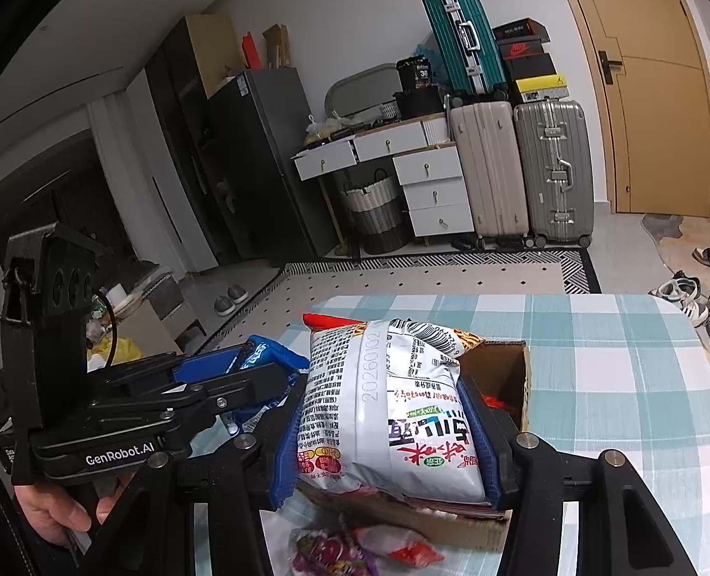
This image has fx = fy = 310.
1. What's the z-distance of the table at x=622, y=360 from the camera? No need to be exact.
0.29 m
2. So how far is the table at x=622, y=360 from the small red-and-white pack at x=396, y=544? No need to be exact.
0.36 m
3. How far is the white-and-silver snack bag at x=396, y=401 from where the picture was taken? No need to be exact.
0.09 m
